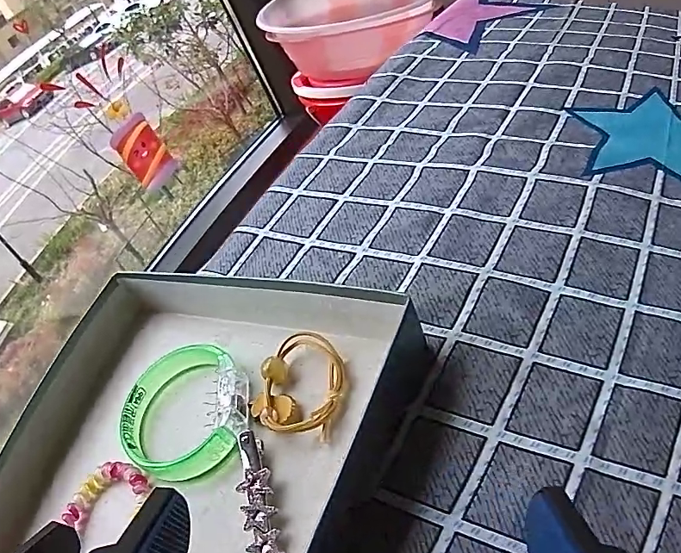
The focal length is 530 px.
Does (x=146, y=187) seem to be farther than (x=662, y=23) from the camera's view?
Yes

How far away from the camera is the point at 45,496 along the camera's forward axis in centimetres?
26.1

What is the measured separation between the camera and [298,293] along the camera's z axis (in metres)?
0.264

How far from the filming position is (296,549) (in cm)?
19.6

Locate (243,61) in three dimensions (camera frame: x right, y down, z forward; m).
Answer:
(-0.235, -0.530, 1.209)

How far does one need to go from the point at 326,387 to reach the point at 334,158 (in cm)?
20.4

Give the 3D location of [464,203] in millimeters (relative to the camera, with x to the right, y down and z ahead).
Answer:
(74, -45, 313)

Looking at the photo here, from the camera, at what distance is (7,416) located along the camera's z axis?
0.807 meters

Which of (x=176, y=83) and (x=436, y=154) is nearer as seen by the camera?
(x=436, y=154)

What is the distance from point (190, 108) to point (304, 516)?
3.463 ft

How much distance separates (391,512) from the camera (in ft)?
0.655

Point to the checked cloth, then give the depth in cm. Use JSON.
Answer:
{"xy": [543, 287], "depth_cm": 25.3}

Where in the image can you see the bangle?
(137, 415)

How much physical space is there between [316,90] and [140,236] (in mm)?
470

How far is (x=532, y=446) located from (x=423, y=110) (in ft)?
0.956

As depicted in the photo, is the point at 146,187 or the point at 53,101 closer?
the point at 53,101

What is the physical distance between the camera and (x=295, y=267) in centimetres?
32.4

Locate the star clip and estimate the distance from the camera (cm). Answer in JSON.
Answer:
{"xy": [257, 516], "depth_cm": 20.5}

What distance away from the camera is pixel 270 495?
0.217m

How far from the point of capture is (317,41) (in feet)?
3.158
